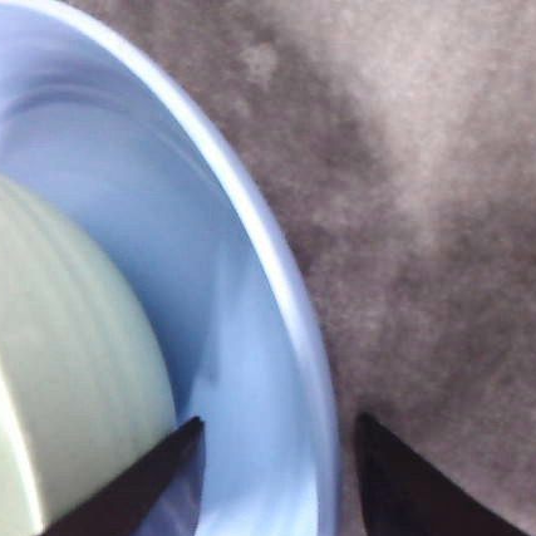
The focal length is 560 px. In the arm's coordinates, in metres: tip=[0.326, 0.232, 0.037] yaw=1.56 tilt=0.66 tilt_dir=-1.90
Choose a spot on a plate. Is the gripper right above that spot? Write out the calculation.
Plate: pixel (231, 315)
Spot straight below the gripper: (289, 432)
Error right in the image ~ -0.015 m
Error up in the image ~ 0.025 m
Image right, in the arm's axes = (cos(yaw), sin(yaw)) = (cos(1.56), sin(1.56)) = (0.011, 1.000)
Image up, in the arm's axes = (-sin(yaw), cos(yaw)) = (-1.000, 0.011)
Move = error right * image right + error up * image up = -0.015 * (0.011, 1.000) + 0.025 * (-1.000, 0.011) = (-0.025, -0.015) m
New position = tip + move = (0.326, 0.232) + (-0.025, -0.015) = (0.301, 0.217) m
Distance to move = sqrt((-0.025)**2 + (-0.015)**2) = 0.029 m
Lined up (within 0.02 m)? 0.029 >= 0.02, so no
